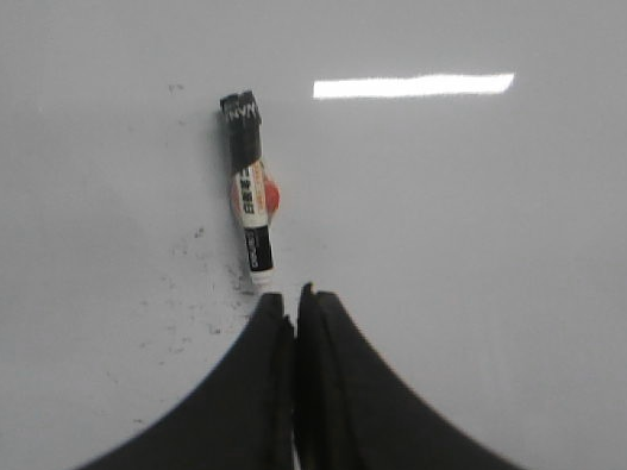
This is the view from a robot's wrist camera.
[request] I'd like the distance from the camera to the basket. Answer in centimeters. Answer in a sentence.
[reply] I can't spot any basket.
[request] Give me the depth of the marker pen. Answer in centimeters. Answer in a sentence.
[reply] Relative to the camera, the marker pen sits at a depth of 33.7 cm.
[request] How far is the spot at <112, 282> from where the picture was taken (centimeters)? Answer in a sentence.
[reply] Along the camera's viewing axis, the spot at <112, 282> is 37.0 cm out.
